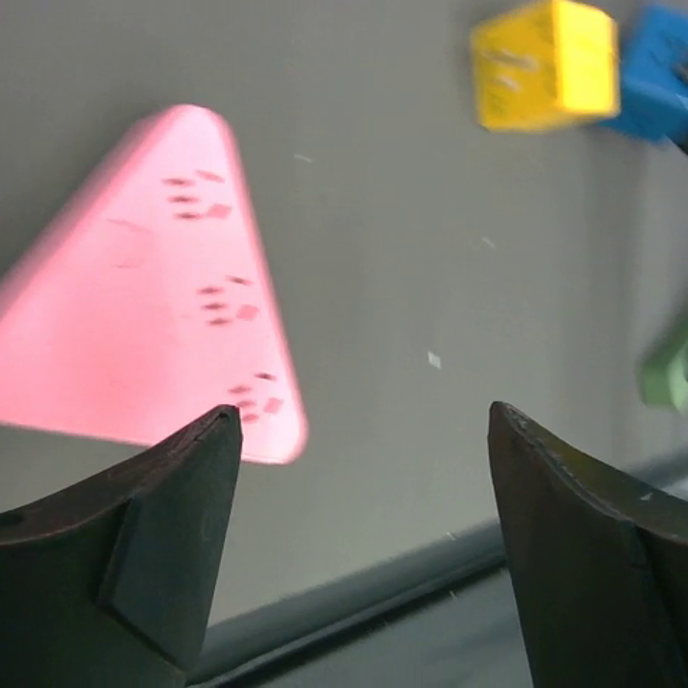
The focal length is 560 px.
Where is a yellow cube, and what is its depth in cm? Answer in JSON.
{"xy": [543, 58], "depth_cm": 31.3}
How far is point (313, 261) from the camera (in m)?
0.29
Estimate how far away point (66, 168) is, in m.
0.21
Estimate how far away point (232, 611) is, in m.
0.27
